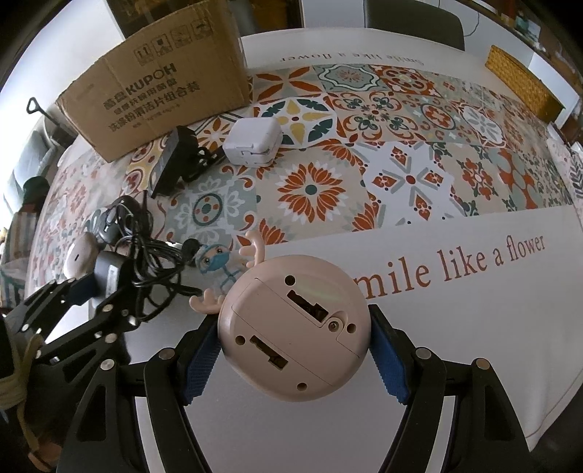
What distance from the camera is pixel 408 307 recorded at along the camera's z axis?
0.140 meters

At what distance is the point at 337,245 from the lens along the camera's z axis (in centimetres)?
16.1

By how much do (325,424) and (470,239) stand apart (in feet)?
0.606

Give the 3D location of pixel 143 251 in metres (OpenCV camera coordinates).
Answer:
(-0.109, 0.000, 0.136)

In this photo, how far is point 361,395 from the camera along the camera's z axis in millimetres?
125

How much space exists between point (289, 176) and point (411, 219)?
4.24 inches

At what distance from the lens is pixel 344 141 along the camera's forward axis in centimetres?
19.4

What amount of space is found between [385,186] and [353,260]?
7.2 centimetres

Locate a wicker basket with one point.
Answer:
[521, 84]

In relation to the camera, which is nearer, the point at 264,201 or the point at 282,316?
the point at 282,316

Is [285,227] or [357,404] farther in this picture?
[285,227]

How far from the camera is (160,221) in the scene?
186mm

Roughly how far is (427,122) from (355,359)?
262 mm

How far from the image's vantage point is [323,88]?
231mm

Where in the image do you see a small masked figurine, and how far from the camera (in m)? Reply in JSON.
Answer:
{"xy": [219, 262], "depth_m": 0.166}

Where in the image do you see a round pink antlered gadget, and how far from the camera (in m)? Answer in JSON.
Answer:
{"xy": [292, 328], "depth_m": 0.087}

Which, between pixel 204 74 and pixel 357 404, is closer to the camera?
pixel 357 404

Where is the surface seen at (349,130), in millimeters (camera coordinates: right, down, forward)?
(55, -122, 199)

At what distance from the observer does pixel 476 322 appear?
128 millimetres

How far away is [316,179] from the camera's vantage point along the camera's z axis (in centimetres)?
18.1
